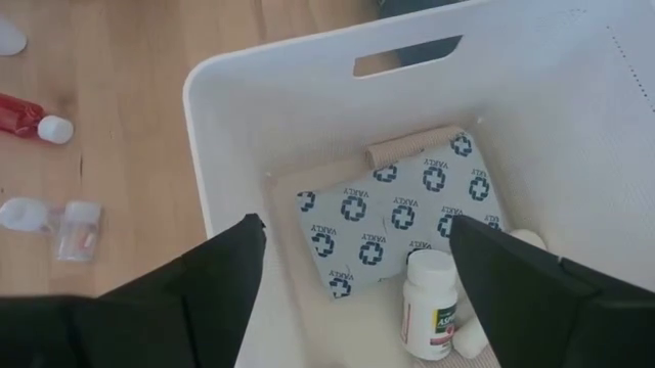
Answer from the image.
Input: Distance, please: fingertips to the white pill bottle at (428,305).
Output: I'd put it at 22.6 centimeters.
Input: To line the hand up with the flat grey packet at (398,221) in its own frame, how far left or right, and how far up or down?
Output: It's 5.9 centimeters to the right and 9.3 centimeters down in the gripper's frame.
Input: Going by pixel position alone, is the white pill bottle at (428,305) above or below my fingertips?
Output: In the photo, the white pill bottle at (428,305) is below the fingertips.
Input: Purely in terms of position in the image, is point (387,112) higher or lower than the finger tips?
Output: In the image, point (387,112) appears higher than the finger tips.
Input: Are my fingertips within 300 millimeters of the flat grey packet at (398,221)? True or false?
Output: true
